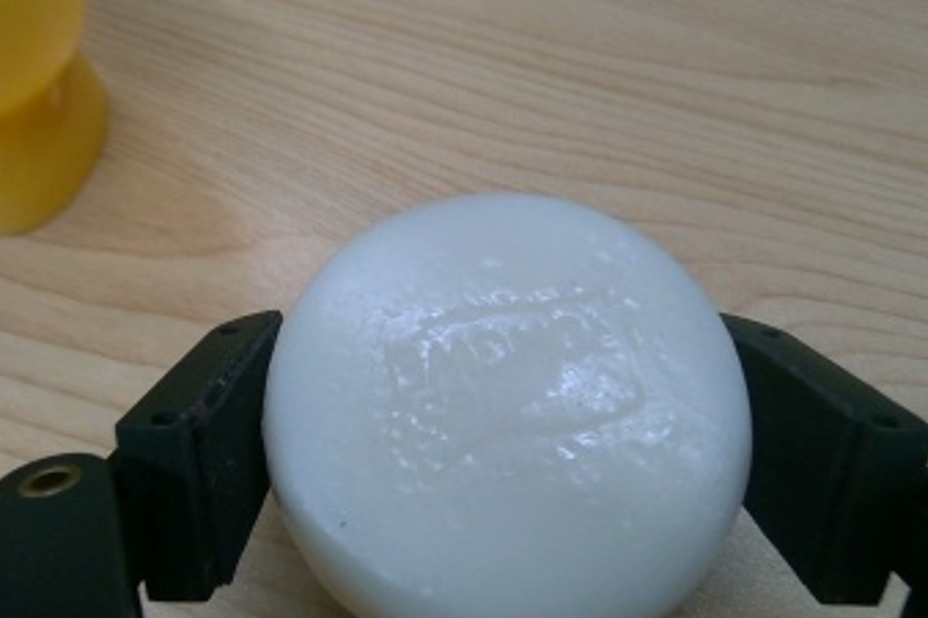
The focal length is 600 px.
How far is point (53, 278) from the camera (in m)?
0.13
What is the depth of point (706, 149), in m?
0.14
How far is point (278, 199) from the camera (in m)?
0.13
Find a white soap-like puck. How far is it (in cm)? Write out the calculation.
Pixel: (509, 405)
Endpoints: (264, 427), (748, 427)
Apparent size = 748 - 264 = 484 px
Physical size ≈ 6.1 cm
Depth = focal length · physical size / apparent size = 600 · 6.1 / 484 = 7.6 cm
